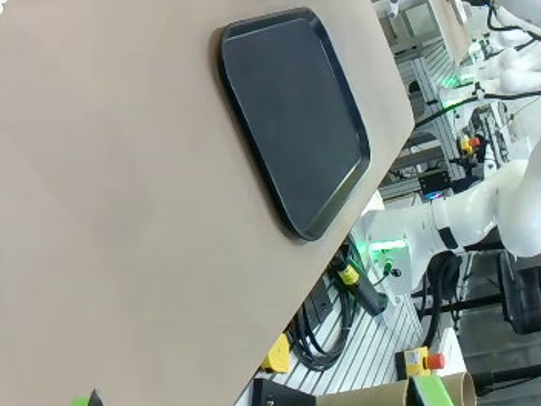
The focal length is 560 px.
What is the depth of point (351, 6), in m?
1.036
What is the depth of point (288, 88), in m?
0.694
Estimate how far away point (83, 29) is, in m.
0.415
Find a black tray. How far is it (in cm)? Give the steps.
Position in the image: (285, 83)
Edge pixels: (258, 18), (339, 211)
Apparent span = √((339 − 258)² + (211 − 18)²) = 209 px
Actual span ≈ 26.4 cm
Distance = focal length × actual span / apparent span = 560 × 26.4 / 209 = 70.7 cm
